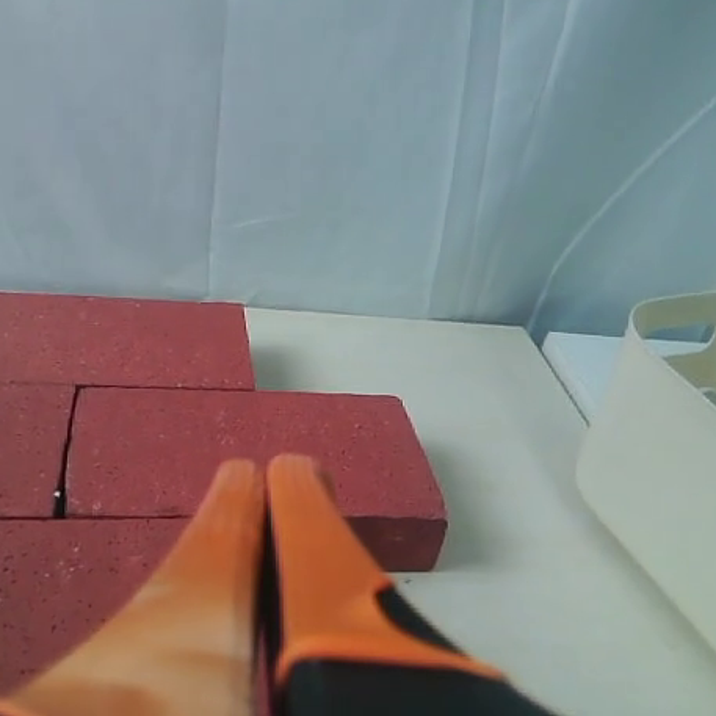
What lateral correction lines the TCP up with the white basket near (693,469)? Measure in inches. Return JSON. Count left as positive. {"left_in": -9.8}
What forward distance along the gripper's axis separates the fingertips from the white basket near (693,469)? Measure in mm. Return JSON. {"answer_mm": 290}
